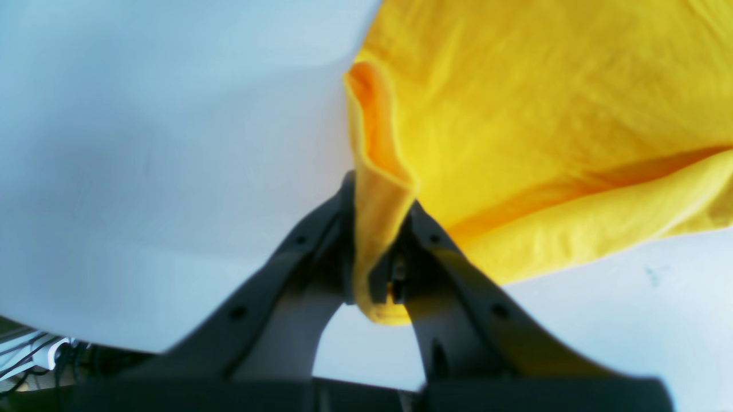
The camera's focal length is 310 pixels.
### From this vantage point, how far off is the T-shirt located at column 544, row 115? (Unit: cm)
about 18.0 cm

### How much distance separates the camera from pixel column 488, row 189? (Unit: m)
about 0.179 m

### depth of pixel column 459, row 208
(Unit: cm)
about 17.8 cm

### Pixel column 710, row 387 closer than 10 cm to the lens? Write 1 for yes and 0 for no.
0

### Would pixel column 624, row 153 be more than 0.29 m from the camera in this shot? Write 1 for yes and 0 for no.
0

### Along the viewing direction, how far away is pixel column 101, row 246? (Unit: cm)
about 18.4 cm

